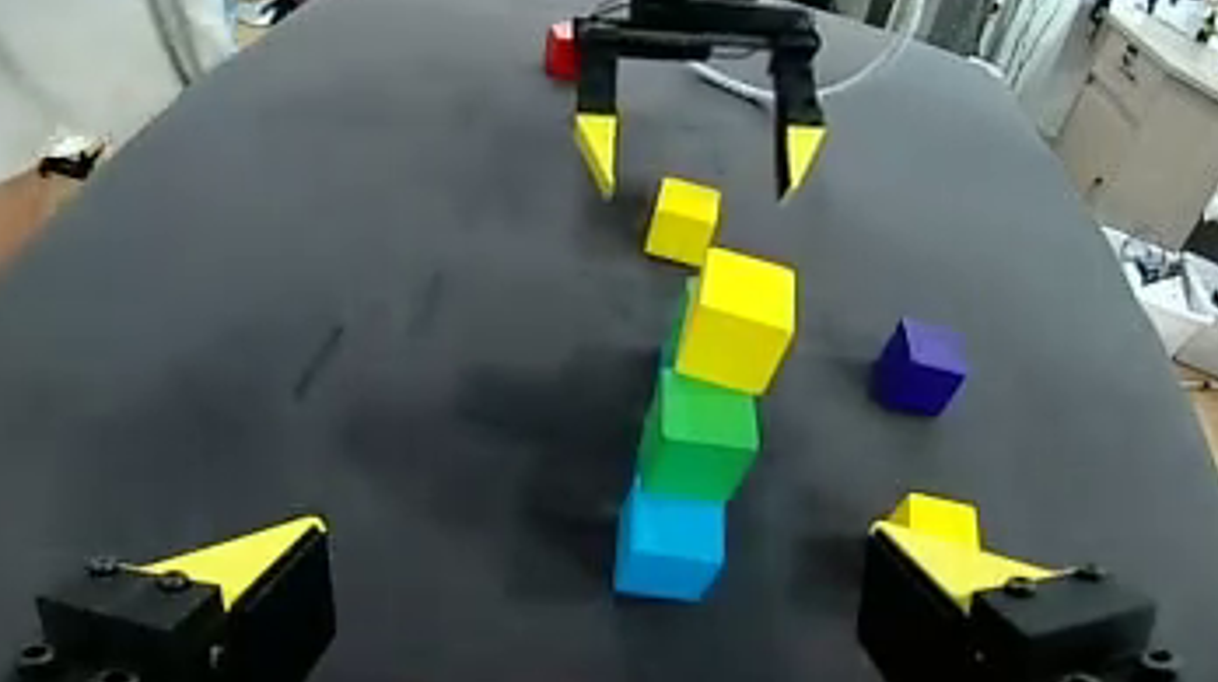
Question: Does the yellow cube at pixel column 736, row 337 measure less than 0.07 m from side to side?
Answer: yes

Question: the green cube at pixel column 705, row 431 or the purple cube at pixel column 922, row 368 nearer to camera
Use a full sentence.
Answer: Between the green cube at pixel column 705, row 431 and the purple cube at pixel column 922, row 368, the one that comes first in depth is the green cube.

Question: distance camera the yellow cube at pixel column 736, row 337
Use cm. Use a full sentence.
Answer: The z-distance from the camera to the yellow cube at pixel column 736, row 337 is 21.9 cm.

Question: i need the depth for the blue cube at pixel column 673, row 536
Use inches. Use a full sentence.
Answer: Seen from the camera, the blue cube at pixel column 673, row 536 lies at a depth of 8.6 in.

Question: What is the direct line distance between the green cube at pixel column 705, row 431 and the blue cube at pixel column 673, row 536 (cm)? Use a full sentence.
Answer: Measured point to point, the green cube at pixel column 705, row 431 and the blue cube at pixel column 673, row 536 are 3.6 cm apart.

